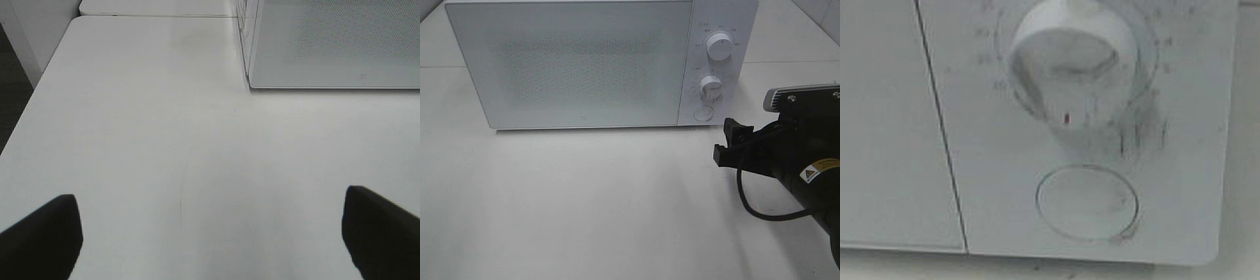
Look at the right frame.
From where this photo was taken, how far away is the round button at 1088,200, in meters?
0.266 meters.
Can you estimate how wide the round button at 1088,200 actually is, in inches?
1.4 inches.
